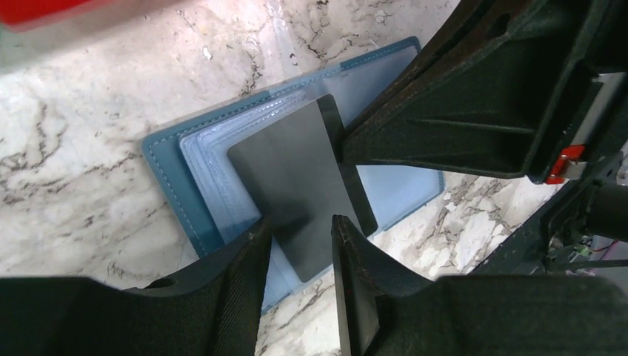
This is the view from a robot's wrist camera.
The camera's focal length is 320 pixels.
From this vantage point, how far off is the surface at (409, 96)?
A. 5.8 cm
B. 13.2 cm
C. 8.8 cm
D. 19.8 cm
B
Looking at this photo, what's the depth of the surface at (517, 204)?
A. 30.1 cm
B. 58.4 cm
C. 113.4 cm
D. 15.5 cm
A
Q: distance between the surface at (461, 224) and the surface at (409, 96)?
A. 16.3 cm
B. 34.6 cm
A
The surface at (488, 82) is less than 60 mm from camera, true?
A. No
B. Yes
A
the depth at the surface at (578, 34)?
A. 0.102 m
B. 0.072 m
A
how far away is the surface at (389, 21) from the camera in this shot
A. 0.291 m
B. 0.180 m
B
